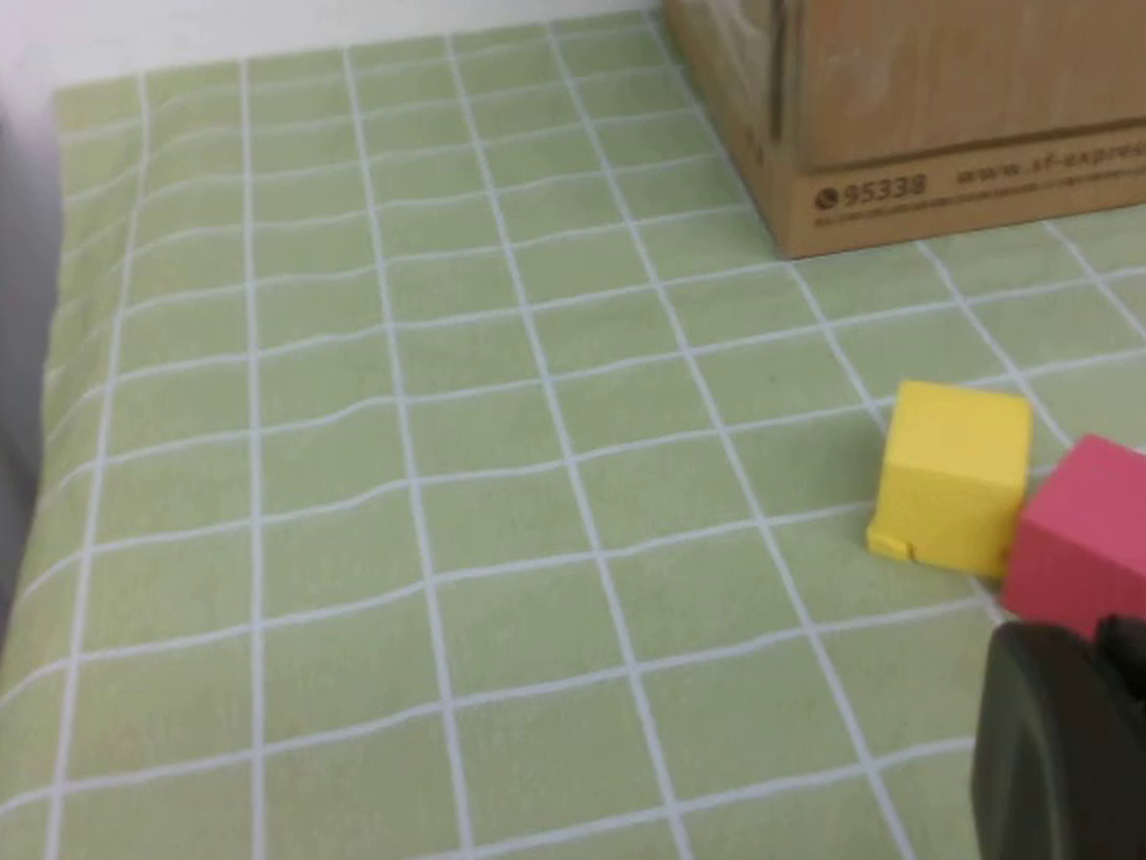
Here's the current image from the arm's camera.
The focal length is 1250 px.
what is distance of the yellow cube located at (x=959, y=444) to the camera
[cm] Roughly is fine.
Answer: 34 centimeters.
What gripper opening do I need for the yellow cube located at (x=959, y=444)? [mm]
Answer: 36 millimeters.
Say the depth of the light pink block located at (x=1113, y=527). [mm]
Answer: 315 millimeters.
